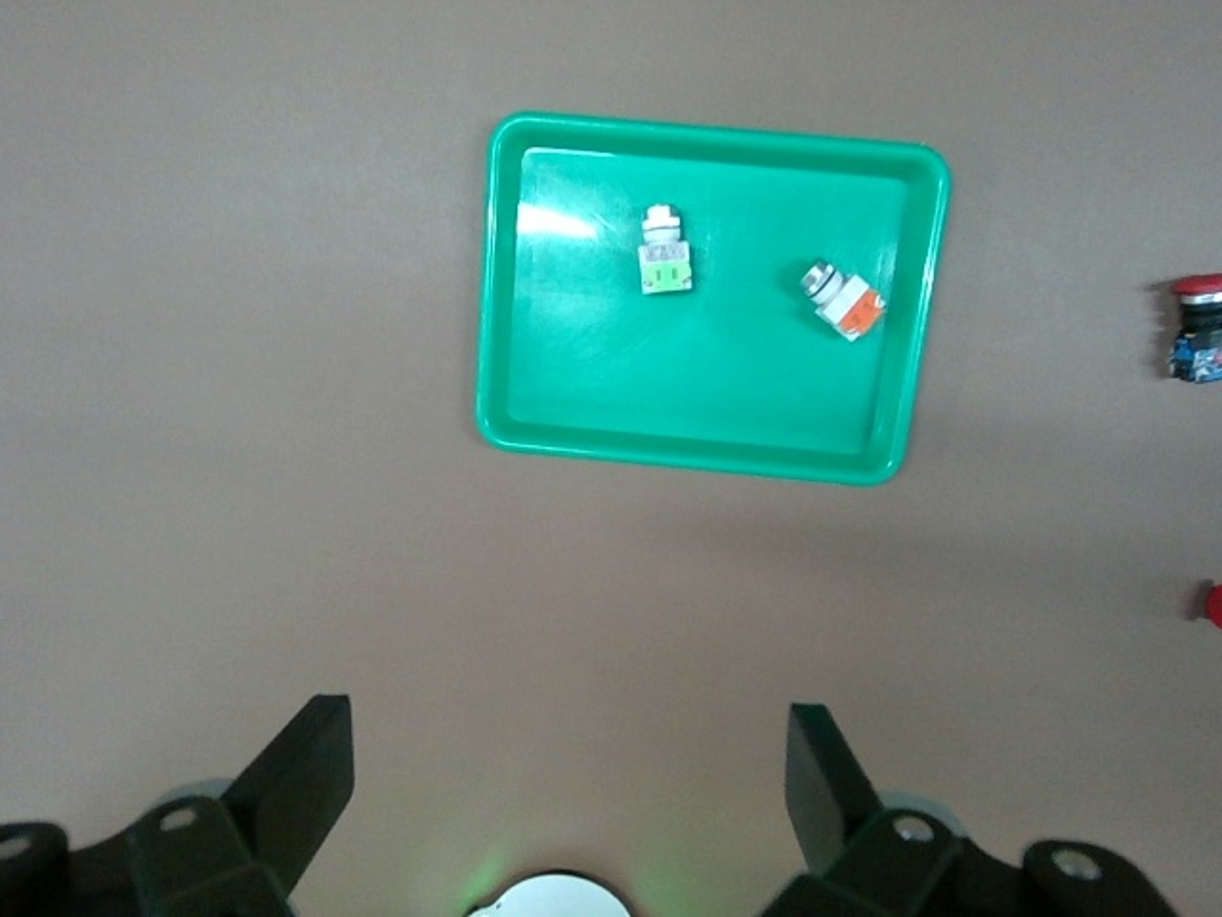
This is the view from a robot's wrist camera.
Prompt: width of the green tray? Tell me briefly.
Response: The real width of the green tray is roughly 33.5 cm.

